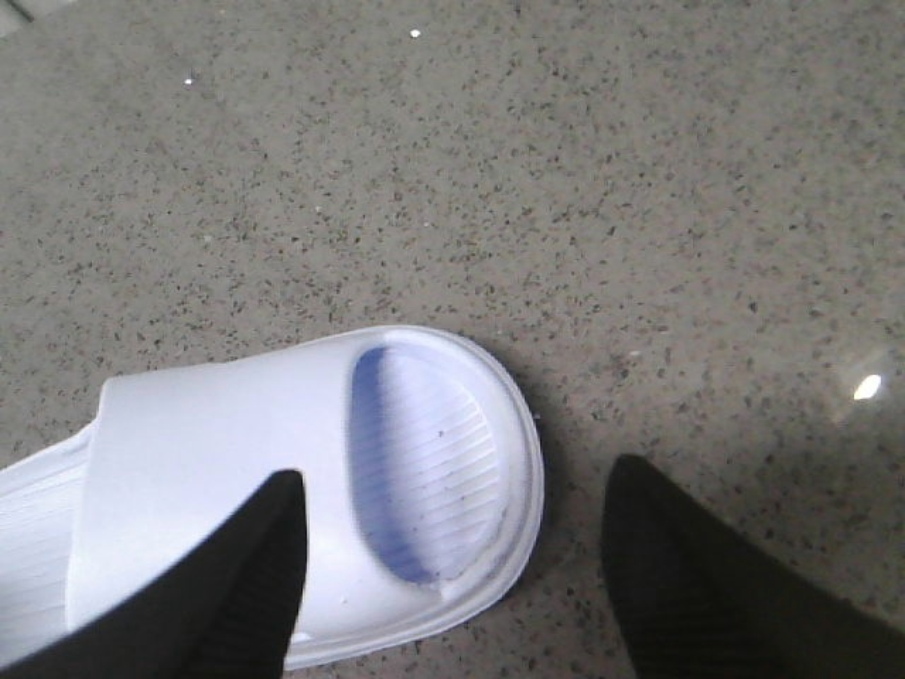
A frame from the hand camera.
(1) How far is the resting slipper at (212,439) from where the fingertips are, in millimeters?
Solution: 107
